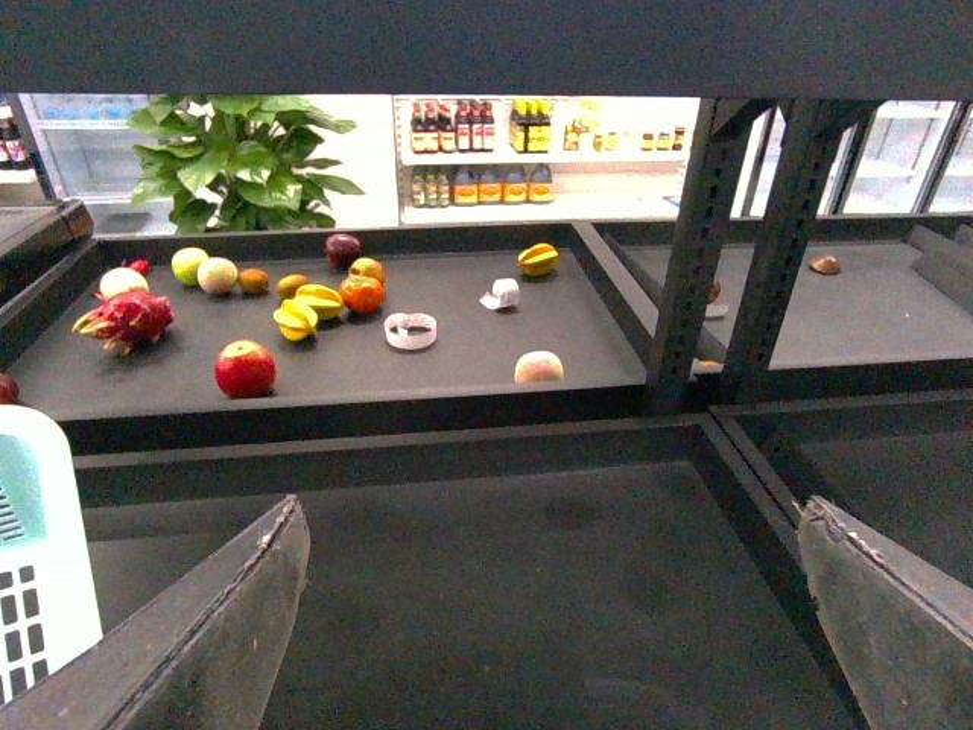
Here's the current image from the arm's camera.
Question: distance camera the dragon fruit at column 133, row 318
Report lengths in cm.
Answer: Estimated at 109.4 cm.

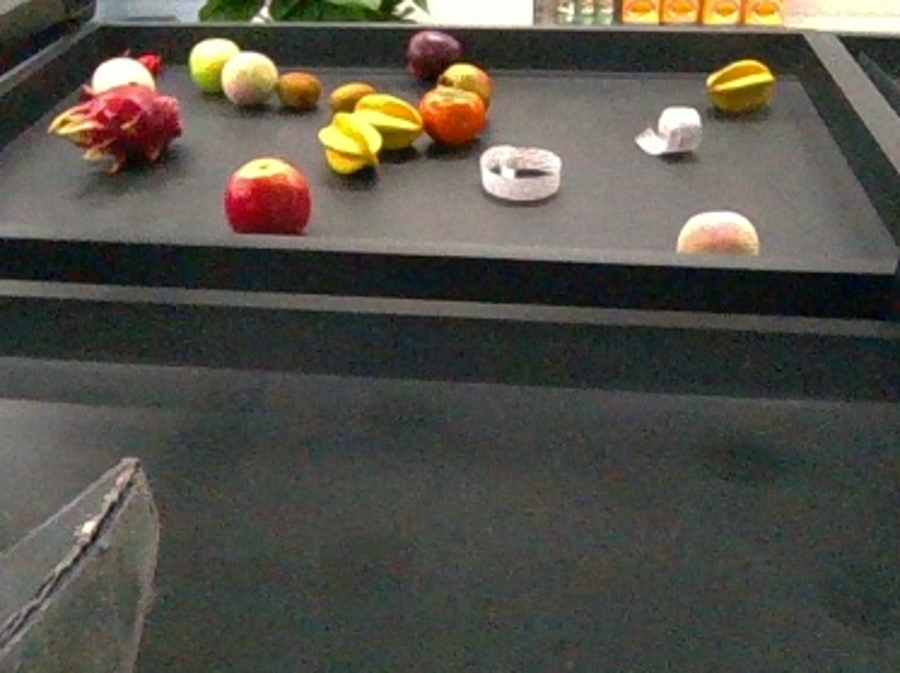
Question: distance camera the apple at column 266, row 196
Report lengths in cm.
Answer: Estimated at 106.3 cm.

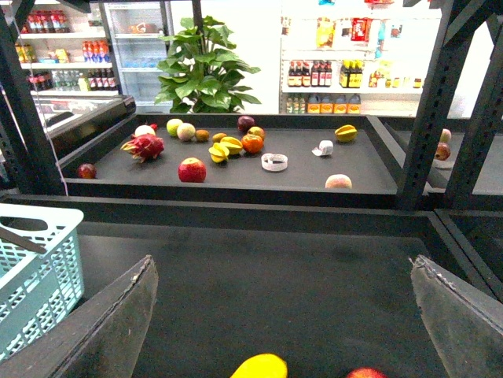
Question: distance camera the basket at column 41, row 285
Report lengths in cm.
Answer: Estimated at 50.6 cm.

